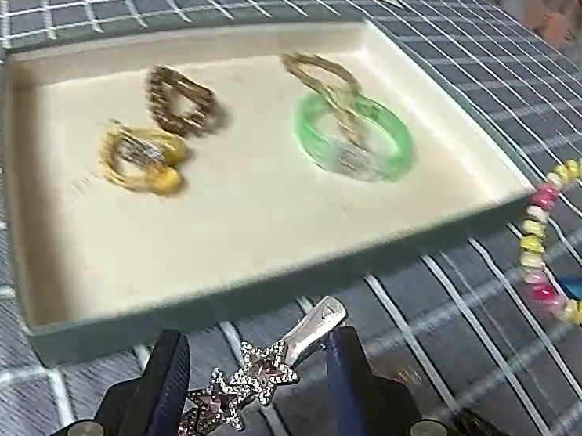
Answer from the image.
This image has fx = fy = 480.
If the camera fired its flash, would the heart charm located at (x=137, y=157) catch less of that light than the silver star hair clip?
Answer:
Yes.
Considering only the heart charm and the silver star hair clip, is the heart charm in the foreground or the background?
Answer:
The background.
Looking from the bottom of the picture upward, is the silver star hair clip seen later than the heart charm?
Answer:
No.
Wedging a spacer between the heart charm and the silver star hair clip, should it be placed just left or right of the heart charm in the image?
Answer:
Right.
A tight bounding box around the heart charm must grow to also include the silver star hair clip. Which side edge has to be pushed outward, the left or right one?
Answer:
Right.
